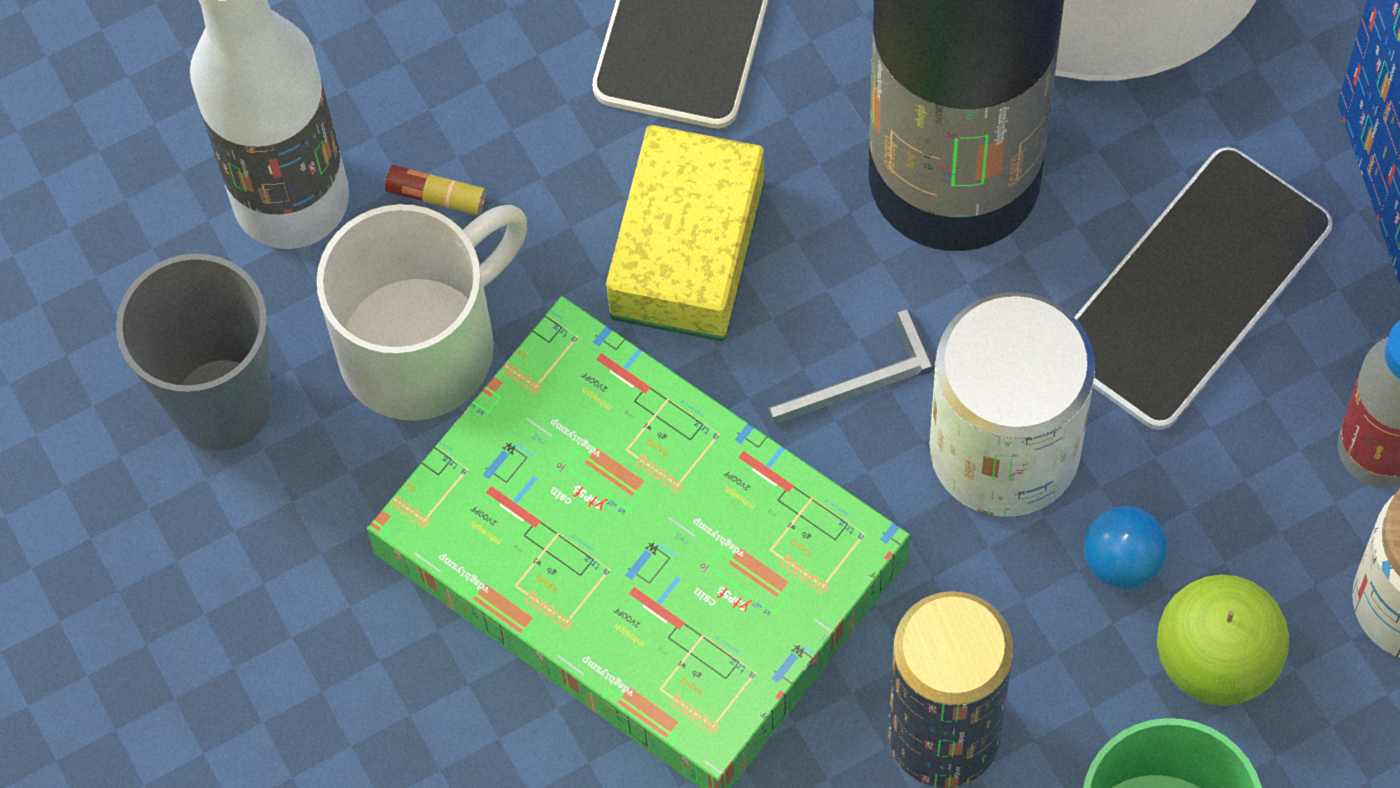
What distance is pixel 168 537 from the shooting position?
1.826 m

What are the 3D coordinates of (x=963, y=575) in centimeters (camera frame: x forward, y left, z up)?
(180.7, -12.8, -8.8)

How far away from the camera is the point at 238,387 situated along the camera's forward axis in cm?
176.7

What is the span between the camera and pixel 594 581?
1773mm

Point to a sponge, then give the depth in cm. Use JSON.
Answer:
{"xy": [686, 233], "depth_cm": 183.8}

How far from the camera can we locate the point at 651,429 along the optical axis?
1.802 metres

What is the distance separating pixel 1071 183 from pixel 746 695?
33.0 centimetres

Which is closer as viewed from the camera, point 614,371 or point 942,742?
point 942,742

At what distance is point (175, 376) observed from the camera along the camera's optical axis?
6.048ft

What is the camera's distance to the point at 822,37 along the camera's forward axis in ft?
6.314

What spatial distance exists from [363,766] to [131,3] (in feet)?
1.438

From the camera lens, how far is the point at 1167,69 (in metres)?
1.867

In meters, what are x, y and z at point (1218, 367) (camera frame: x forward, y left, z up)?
(1.839, -0.256, 0.013)

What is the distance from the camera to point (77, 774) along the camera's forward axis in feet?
5.840

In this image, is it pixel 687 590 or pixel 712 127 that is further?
pixel 712 127

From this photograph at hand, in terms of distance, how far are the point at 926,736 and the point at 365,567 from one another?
301mm

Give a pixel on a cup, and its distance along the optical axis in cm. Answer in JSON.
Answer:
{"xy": [200, 343], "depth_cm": 184.1}

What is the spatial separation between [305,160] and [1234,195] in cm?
46.5
